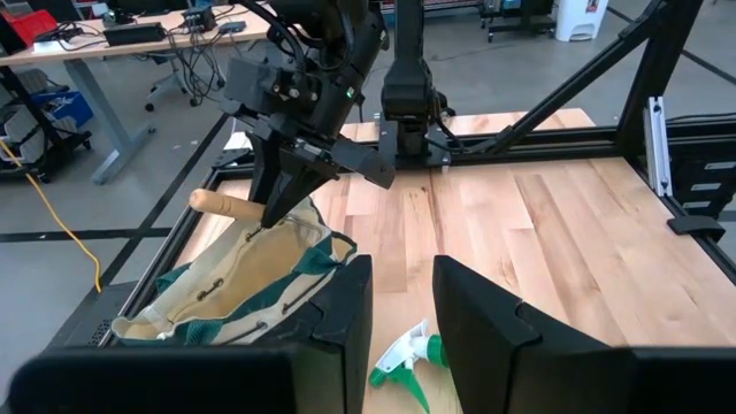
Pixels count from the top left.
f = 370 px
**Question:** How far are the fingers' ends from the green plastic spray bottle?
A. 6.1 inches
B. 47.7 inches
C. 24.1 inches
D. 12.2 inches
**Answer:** D

